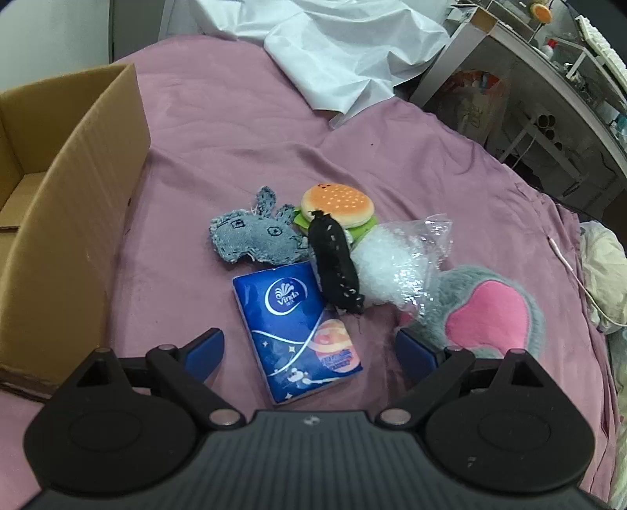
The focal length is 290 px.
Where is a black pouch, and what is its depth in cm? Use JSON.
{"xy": [333, 267], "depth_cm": 13.8}
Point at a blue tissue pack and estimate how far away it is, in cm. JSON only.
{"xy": [296, 326], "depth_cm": 14.4}
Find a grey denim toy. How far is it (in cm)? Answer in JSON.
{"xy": [255, 235], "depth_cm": 17.0}
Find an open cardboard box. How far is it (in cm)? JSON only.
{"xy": [75, 204], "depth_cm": 9.5}
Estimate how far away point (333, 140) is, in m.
0.27
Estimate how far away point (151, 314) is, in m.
0.15
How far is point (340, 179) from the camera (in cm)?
24.8
